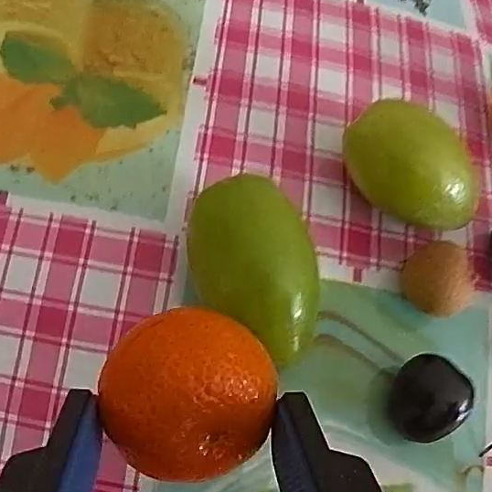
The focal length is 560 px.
After the wrist spins the camera half a turn around its viewing axis, where would the dark purple fruit at [432, 395] be relative to the orange at [187, 387]: right or left?
left
Would sliding the orange at [187, 387] rightward in the image start closing the horizontal gap to the dark purple fruit at [432, 395]?
yes
If a portrait-mode effect kept the foreground crisp and blurred the background, which of the small brown fruit at [436, 279] or the orange at [187, 387] would end up sharper?
the orange
